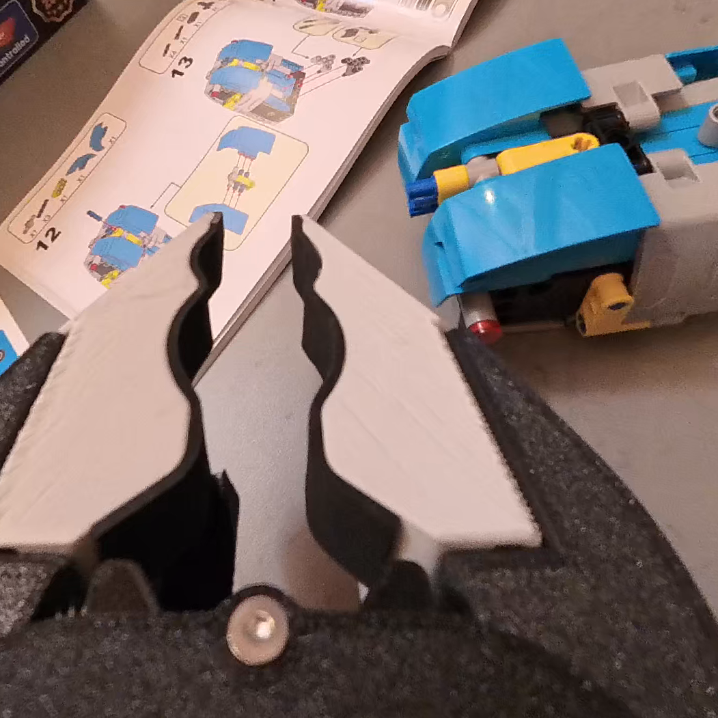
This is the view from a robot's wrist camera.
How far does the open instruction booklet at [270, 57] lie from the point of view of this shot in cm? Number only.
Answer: 21.6
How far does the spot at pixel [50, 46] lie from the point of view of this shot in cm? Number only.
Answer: 26.9
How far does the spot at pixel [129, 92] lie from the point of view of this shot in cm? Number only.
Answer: 22.5
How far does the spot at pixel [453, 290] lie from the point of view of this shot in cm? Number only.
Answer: 14.3
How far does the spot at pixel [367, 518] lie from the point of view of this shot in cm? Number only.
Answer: 7.4
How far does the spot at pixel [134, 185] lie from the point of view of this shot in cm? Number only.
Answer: 21.3
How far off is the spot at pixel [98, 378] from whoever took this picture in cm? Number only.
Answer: 8.0
